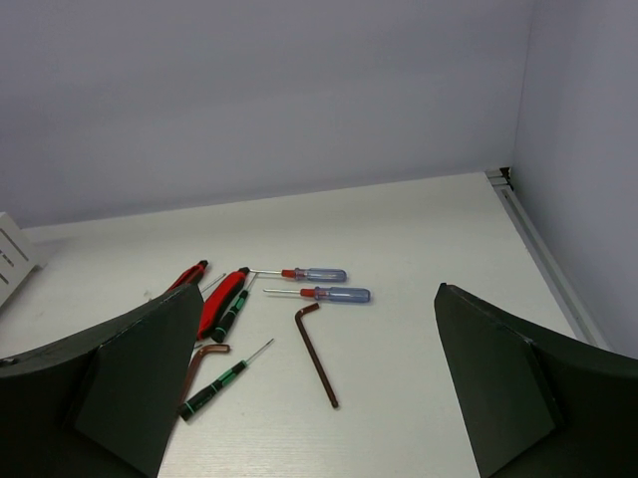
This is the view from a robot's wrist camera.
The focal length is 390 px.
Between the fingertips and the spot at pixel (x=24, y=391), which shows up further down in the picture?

the spot at pixel (x=24, y=391)

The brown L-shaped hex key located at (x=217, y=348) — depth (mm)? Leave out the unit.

535

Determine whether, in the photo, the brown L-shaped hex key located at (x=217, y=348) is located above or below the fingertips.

below

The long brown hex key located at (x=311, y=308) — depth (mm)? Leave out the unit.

564

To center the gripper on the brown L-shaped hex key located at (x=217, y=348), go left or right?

left

